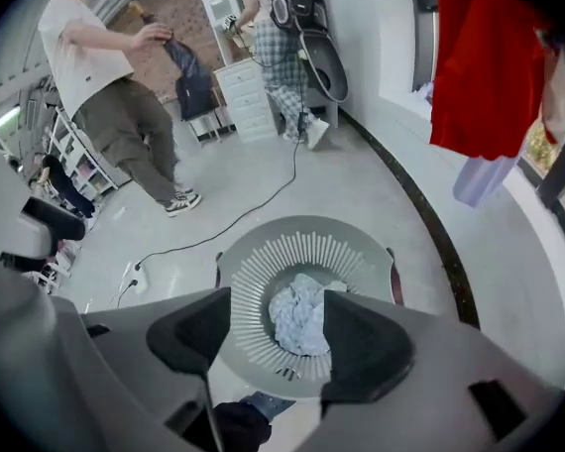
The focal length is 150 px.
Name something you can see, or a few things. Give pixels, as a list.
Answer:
- red garment (484, 58)

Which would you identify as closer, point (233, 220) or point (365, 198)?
point (365, 198)

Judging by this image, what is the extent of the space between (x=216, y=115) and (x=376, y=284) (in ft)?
7.155

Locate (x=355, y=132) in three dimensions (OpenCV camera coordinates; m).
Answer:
(0.659, -0.831, 1.131)

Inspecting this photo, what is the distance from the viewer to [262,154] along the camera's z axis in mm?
1163

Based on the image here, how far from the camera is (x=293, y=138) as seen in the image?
1.179 m

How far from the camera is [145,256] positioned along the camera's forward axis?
76.1 cm

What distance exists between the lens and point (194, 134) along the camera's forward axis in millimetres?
1736

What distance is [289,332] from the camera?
0.368 m

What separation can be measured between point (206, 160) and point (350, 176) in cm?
138.1

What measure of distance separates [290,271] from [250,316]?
205 millimetres

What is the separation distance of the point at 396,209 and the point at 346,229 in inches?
20.86

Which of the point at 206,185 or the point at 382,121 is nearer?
the point at 382,121

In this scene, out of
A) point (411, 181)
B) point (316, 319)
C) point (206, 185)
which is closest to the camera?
point (316, 319)

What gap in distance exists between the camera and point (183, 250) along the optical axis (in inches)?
28.50

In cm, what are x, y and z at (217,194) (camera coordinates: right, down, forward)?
(-44.0, -21.1, 95.2)

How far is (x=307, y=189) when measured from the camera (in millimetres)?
802

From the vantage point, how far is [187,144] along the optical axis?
164.7cm
